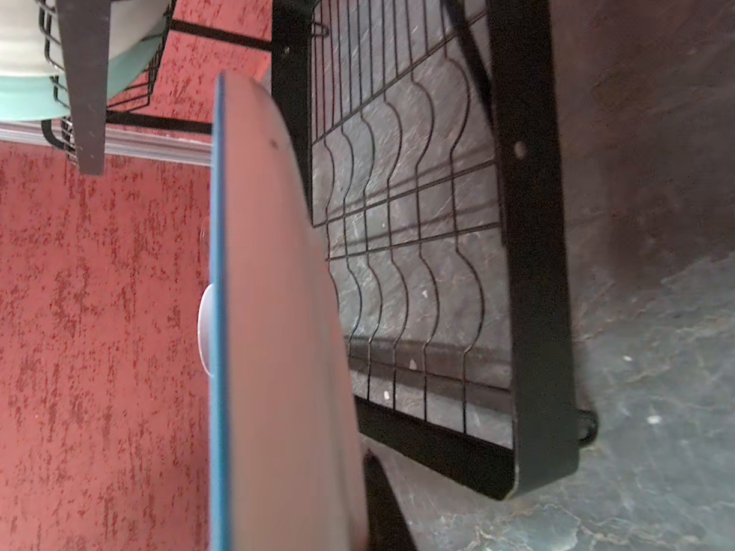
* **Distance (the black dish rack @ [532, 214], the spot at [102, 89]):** 216 mm
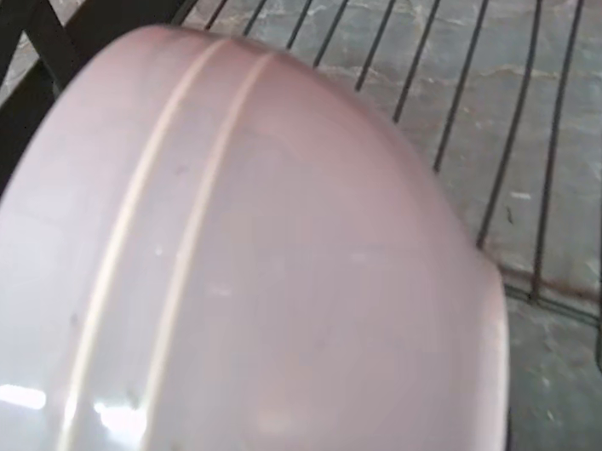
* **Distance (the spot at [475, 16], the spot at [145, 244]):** 230 mm
